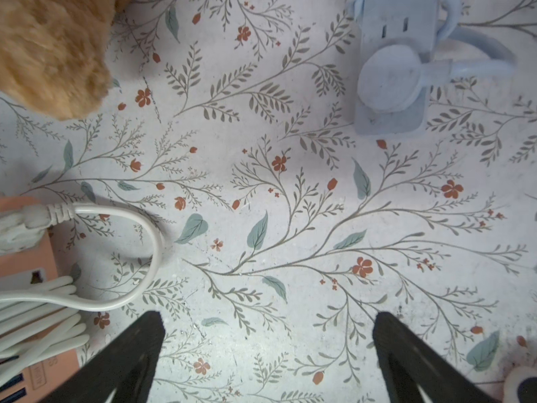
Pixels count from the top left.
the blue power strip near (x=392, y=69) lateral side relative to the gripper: right
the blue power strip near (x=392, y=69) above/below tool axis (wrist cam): up by 9.1 cm
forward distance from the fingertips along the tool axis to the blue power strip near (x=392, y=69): 9.1 cm
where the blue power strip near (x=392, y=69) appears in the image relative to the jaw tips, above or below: above
